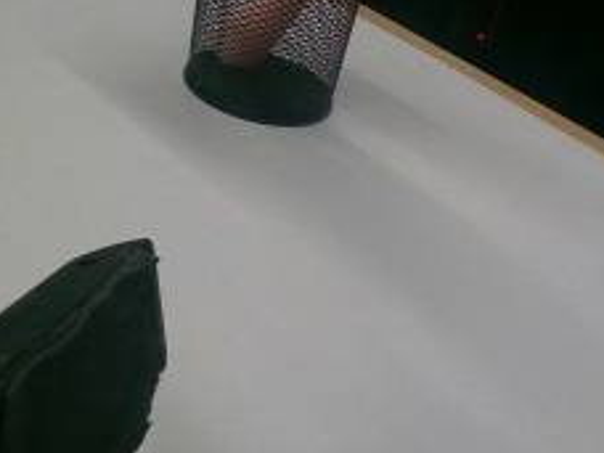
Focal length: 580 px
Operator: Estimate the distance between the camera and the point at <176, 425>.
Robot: 15.7 centimeters
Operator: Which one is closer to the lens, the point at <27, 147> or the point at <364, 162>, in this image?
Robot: the point at <27, 147>
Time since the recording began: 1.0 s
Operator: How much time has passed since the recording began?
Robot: 1.0 s
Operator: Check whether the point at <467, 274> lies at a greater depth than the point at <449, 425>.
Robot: yep
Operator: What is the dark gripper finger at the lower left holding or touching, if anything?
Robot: Nothing that can be seen
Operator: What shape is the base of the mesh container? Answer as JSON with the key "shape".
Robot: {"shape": "round"}
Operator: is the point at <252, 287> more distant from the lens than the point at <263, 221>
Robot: nope
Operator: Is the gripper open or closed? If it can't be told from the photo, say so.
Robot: Can't tell; only one finger shows
